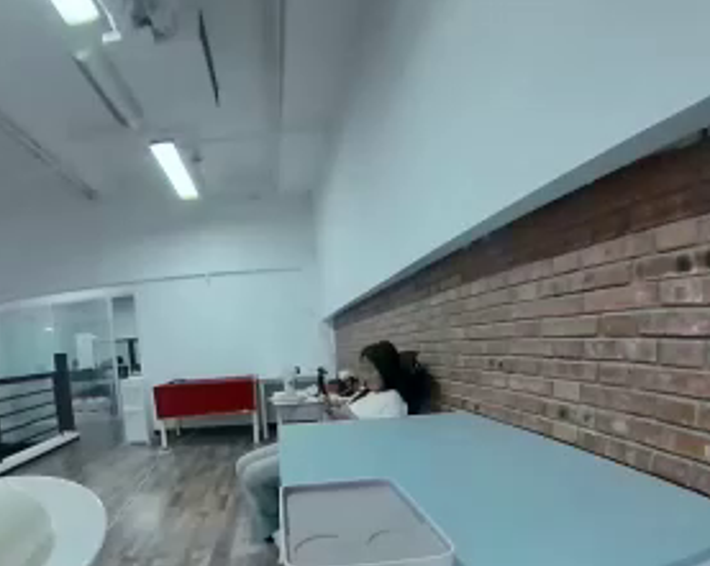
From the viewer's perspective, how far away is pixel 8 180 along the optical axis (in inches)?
144.31

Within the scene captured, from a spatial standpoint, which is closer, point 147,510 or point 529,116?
point 529,116

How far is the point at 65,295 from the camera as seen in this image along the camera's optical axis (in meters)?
4.431

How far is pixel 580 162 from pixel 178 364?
15.529 ft

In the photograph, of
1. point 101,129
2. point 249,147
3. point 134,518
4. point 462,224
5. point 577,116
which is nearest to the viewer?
point 577,116

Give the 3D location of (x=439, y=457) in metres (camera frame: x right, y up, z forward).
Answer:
(0.240, -0.444, 0.963)

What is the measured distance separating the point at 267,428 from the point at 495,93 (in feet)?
13.456

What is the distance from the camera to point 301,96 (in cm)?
327.2

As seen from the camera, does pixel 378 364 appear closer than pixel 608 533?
No

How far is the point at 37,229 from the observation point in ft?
14.315

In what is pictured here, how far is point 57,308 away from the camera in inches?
175.02

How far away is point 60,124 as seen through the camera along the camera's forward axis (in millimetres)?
3062

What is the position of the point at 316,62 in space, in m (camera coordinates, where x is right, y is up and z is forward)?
(-0.225, 1.646, 2.898)

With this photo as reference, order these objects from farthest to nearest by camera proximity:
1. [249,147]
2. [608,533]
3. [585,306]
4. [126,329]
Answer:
[126,329] > [249,147] > [585,306] > [608,533]

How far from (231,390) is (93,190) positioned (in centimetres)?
322.5

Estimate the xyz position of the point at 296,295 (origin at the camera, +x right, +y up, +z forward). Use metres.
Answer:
(-0.744, -0.148, 5.010)

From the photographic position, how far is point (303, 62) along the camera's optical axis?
287.6 centimetres

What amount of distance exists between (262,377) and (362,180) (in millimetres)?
2708

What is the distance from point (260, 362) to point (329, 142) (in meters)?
2.682

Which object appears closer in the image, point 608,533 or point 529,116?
point 608,533

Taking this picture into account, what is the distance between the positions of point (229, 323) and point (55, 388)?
8.278ft

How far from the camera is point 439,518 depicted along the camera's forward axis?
583mm

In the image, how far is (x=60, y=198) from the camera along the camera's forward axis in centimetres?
451.1
